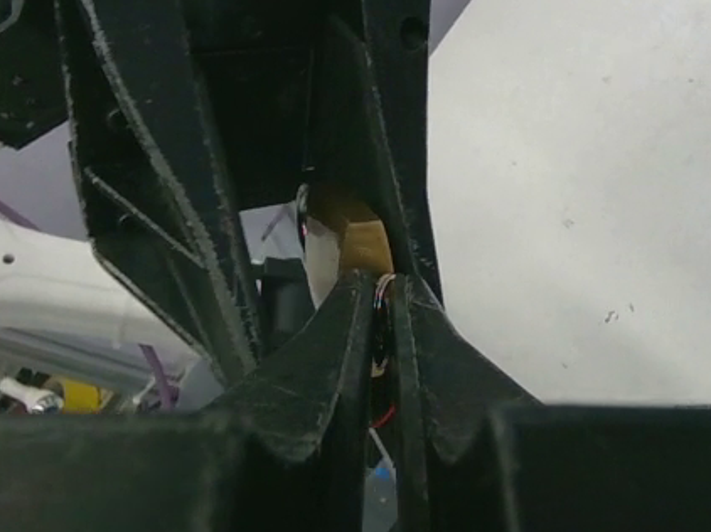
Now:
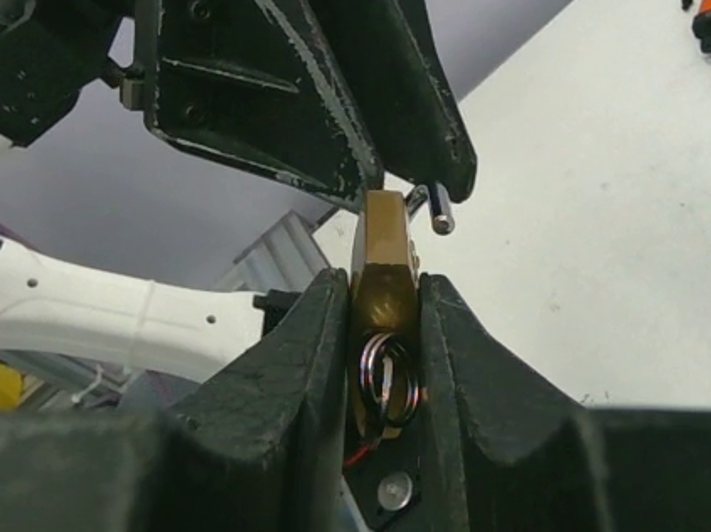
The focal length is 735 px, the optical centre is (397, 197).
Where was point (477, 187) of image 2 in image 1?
[478, 111]
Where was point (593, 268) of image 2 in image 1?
[604, 172]
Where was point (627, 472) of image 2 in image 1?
on the gripper
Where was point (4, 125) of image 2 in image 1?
moved
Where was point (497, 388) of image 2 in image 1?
on the gripper
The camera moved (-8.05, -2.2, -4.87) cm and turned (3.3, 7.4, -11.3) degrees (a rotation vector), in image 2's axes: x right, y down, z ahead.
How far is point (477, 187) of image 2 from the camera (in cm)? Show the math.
Match in image 1: (478, 111)
Lens distortion: small
With the camera's turn undone = (478, 111) rotated by (-3.3, -7.4, 11.3) degrees = (394, 162)
Parallax in x = 394 - 477 = -83 px
Pixels from centre = 394 - 397 = -3 px
Depth = (focal length × move right - pixels from centre × move ahead) / parallax = (735 × (-8.05) - (-3) × (-4.87)) / (-83) = (-5916.75 - 14.61) / (-83) = -5931.36 / (-83) = 71.5 cm
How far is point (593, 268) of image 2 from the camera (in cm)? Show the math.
Match in image 1: (604, 172)
Lens distortion: small
With the camera's turn undone = (604, 172) rotated by (-3.3, -7.4, 11.3) degrees = (502, 245)
Parallax in x = 502 - 593 = -91 px
Pixels from centre = 502 - 397 = 105 px
Depth = (focal length × move right - pixels from centre × move ahead) / parallax = (735 × (-8.05) - 105 × (-4.87)) / (-91) = (-5916.75 - (-511.35)) / (-91) = -5405.4 / (-91) = 59.4 cm
